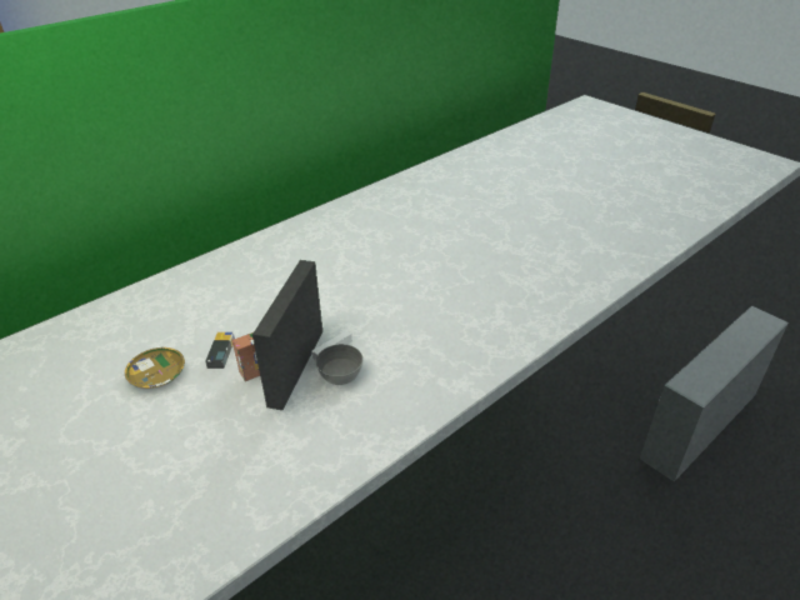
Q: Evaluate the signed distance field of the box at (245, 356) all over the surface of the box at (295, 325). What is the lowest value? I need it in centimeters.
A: 2.6
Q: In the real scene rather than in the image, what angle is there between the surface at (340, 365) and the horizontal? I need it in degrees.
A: 1
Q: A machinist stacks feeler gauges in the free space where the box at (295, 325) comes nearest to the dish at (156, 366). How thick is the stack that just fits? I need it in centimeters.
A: 14.5
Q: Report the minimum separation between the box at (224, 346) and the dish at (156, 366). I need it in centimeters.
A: 3.1
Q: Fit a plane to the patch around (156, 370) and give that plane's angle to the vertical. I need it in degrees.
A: 90
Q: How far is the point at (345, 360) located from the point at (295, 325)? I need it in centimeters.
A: 11.2
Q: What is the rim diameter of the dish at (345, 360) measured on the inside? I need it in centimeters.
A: 6.7
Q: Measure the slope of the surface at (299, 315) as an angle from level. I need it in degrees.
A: 90
